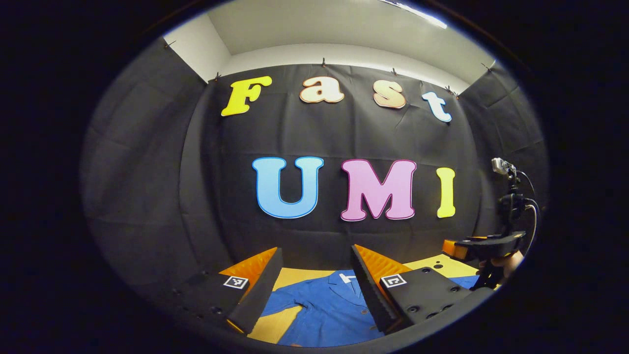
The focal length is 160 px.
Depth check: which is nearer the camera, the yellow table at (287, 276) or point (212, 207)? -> the yellow table at (287, 276)
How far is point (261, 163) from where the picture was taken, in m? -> 0.733m
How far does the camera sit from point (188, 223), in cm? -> 60.6cm
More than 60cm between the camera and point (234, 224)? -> yes
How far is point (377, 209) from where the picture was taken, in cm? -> 67.8cm
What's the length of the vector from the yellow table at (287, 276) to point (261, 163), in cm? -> 63.3cm
